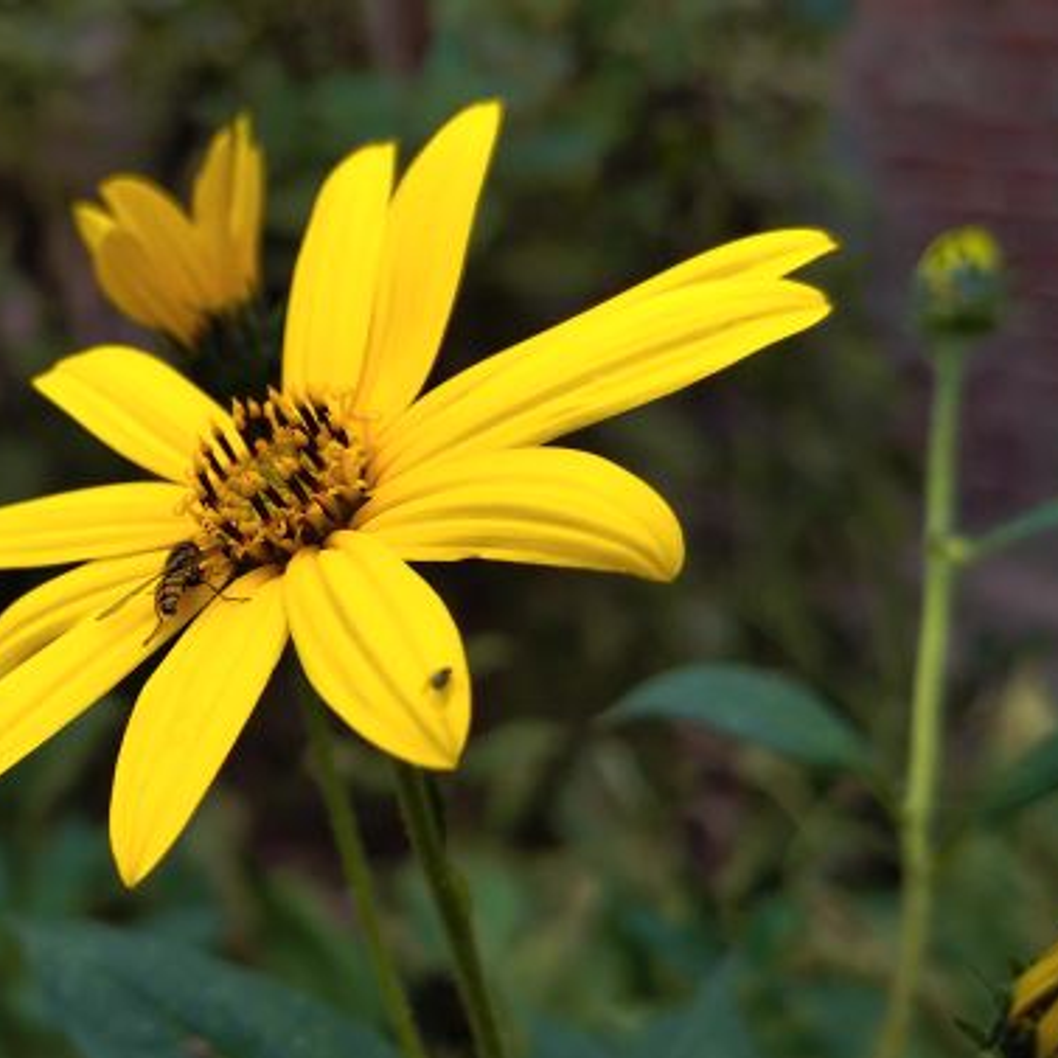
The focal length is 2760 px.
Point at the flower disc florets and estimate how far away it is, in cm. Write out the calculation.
Location: (276, 481)
Edges: (200, 548), (346, 413)
Size in pixels = sqrt((346 - 200)**2 + (548 - 413)**2) = 199 px
True size ~ 1.6 cm
Depth = focal length * true size / size in pixels = 2760 * 1.6 / 199 = 22.2 cm
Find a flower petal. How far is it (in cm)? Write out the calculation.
Location: (599, 366)
Edges: (380, 444), (818, 293)
Size in pixels = sqrt((818 - 380)**2 + (444 - 293)**2) = 463 px
True size ~ 3.4 cm
Depth = focal length * true size / size in pixels = 2760 * 3.4 / 463 = 20.3 cm
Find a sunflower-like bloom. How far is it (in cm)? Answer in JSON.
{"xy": [326, 500], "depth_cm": 22.1}
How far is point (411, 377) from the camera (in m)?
0.220
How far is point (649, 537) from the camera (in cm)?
18.7
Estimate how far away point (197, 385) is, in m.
0.245
